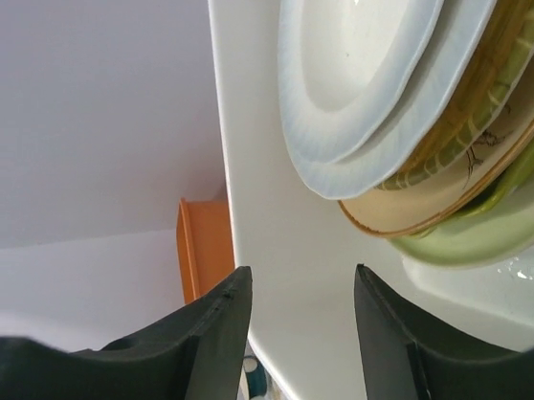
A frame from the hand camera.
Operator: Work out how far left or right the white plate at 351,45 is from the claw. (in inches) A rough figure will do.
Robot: 1 in to the right
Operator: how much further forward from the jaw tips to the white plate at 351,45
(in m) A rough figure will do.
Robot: 0.13 m
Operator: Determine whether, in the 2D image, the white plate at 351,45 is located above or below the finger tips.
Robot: above
